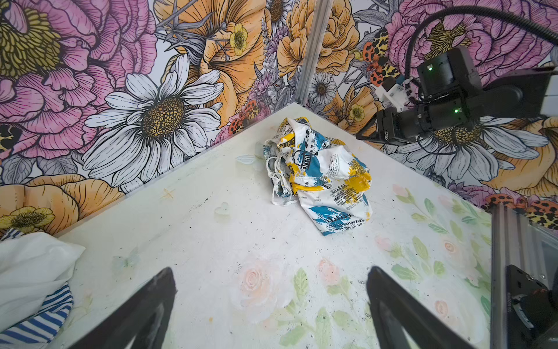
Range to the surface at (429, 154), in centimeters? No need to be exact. 65 cm
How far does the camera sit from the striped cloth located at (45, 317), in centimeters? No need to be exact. 29 cm
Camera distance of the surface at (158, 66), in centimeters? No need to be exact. 38 cm
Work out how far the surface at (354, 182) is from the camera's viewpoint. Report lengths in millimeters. 425 mm
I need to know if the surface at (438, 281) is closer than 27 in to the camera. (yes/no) Yes
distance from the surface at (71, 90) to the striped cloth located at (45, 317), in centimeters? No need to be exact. 32 cm
